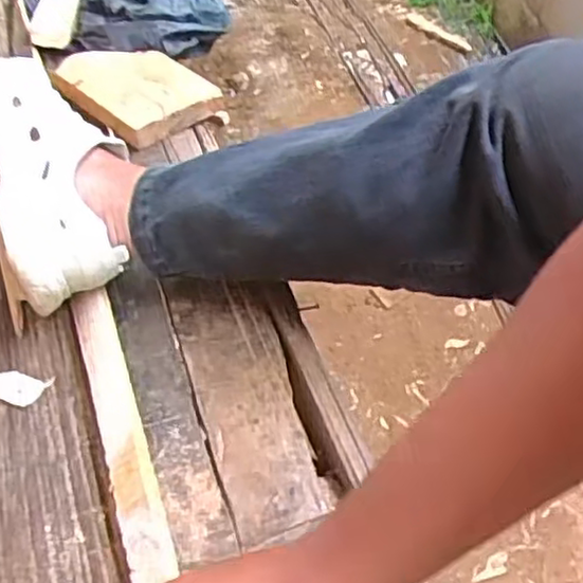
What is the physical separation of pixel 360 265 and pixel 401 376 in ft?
2.706

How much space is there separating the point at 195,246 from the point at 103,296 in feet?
0.331

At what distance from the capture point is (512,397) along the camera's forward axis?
0.301 m

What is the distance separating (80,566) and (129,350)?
0.189 m

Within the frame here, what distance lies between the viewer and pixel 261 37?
2018mm

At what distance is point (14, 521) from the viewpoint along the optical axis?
56.2 cm

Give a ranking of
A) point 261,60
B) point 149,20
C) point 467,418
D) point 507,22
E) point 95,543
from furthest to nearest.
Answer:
point 507,22 > point 261,60 > point 149,20 > point 95,543 > point 467,418

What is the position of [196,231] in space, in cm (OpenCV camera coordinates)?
(-7.8, -5.0, 63.1)

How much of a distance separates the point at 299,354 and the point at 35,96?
348 mm

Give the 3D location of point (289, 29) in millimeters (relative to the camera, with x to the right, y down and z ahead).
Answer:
(-6, -720, 2072)

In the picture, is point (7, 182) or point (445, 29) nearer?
point (7, 182)

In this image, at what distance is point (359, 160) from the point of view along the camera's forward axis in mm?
564

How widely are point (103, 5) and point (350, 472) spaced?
0.740 metres

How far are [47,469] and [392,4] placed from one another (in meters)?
2.274

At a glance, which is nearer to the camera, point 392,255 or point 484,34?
point 392,255

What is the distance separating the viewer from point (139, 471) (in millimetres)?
553

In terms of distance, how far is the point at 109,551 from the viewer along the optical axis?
54.6 centimetres

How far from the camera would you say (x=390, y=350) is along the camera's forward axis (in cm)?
143.3

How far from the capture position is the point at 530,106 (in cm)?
50.8

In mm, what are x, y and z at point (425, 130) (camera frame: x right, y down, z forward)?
(99, -118, 552)

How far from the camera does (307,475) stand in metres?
0.579

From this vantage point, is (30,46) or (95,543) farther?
(30,46)

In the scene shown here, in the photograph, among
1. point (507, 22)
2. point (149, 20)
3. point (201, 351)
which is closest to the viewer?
point (201, 351)
